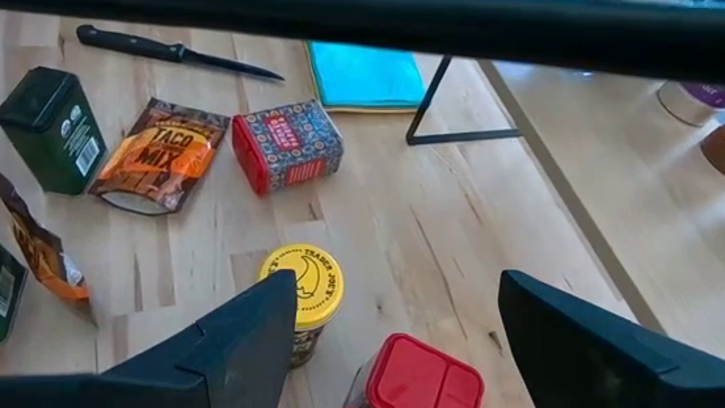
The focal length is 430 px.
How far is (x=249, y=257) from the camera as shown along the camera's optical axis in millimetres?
348

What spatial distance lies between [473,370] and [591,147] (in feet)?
0.57

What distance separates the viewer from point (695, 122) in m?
0.34

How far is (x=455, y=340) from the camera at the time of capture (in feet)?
1.15

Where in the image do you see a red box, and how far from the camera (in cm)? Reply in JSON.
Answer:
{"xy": [287, 147], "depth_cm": 36.5}

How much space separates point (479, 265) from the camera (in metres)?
0.40

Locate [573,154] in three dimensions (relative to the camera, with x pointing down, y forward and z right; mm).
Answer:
(-34, 289, 143)

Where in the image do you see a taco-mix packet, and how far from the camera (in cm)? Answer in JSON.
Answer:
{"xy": [159, 154], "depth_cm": 36.5}

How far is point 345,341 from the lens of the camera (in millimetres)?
328

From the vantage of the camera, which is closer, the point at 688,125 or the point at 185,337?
the point at 185,337

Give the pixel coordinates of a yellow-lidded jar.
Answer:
(303, 289)

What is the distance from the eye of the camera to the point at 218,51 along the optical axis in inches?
18.73

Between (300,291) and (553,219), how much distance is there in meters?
0.33

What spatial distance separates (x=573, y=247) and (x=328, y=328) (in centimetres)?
27.4

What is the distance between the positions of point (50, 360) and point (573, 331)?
1.069 feet

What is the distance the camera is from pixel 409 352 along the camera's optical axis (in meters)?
0.25

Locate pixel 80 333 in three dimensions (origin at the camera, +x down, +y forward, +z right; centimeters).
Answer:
(9.0, 28.7, -19.5)

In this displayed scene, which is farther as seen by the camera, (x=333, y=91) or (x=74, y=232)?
(x=333, y=91)

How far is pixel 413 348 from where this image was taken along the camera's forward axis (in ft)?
0.83

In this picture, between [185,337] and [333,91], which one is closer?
[185,337]

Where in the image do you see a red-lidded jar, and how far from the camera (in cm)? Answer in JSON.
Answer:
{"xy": [421, 386], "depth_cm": 24.1}
